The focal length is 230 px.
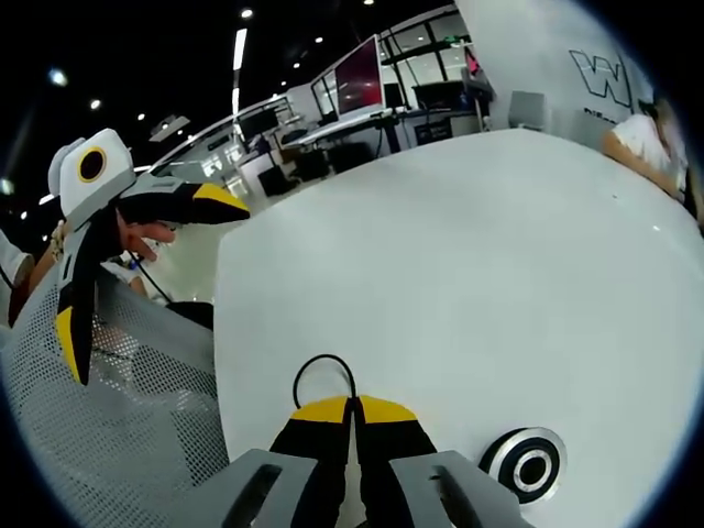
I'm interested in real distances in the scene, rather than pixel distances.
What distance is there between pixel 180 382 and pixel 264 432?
0.101 meters

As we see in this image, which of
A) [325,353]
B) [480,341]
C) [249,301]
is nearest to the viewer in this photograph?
[480,341]

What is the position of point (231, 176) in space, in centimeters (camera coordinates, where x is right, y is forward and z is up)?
(-276.9, 433.6, 239.2)

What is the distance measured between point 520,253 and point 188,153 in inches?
235.83

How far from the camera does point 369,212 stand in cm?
28.7

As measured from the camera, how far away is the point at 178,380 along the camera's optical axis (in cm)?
14.7

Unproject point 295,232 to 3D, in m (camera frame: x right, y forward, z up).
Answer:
(-0.081, 0.306, 0.068)

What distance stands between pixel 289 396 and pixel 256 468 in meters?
0.092

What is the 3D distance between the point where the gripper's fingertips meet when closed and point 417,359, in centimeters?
3.7

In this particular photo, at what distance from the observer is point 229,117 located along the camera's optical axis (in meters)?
3.691

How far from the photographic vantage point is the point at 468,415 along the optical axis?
9.6cm

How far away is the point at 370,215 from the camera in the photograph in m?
0.282

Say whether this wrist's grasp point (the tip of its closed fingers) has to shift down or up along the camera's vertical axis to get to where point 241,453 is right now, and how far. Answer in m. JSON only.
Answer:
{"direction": "down", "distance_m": 0.047}

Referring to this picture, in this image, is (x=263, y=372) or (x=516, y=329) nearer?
(x=516, y=329)

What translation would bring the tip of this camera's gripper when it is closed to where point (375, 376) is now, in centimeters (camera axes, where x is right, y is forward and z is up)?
(0.9, 0.4, 0.6)

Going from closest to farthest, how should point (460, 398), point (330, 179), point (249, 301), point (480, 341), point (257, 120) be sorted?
point (460, 398) → point (480, 341) → point (249, 301) → point (330, 179) → point (257, 120)

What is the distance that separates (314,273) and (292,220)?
16.1 cm

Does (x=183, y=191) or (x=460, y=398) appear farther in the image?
(x=183, y=191)

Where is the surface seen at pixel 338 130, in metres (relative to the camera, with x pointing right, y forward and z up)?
(-0.039, 0.477, 0.369)

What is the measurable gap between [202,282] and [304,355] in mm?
2375

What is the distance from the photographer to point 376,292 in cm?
18.1

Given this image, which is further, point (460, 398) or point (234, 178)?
point (234, 178)

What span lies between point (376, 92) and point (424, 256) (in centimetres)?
53.0

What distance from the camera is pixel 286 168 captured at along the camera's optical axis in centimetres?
358.6

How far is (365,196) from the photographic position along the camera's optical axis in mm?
333

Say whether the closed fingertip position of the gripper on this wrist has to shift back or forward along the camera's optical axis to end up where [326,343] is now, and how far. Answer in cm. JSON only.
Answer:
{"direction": "forward", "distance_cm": 3.2}

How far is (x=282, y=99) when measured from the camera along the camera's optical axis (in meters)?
3.773
